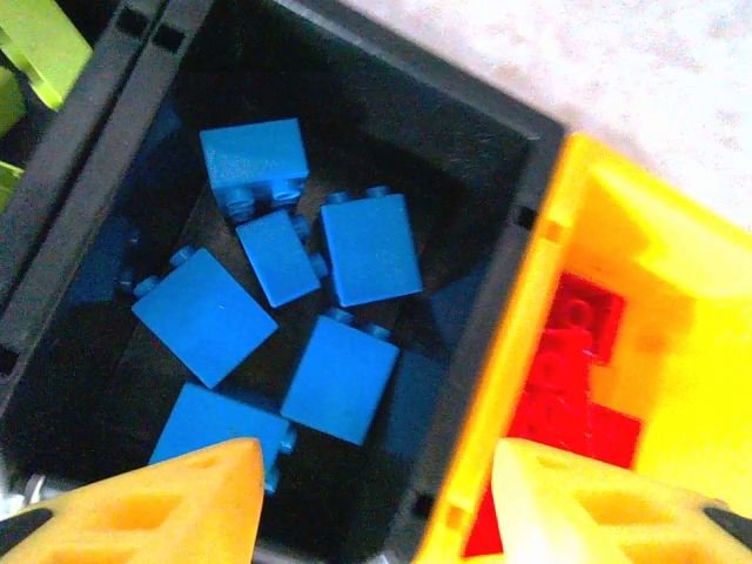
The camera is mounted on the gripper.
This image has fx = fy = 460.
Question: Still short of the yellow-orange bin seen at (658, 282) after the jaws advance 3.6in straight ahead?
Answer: Yes

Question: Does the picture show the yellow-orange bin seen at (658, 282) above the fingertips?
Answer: Yes

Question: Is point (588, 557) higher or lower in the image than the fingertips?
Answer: Lower

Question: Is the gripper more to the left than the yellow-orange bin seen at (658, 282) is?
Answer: Yes

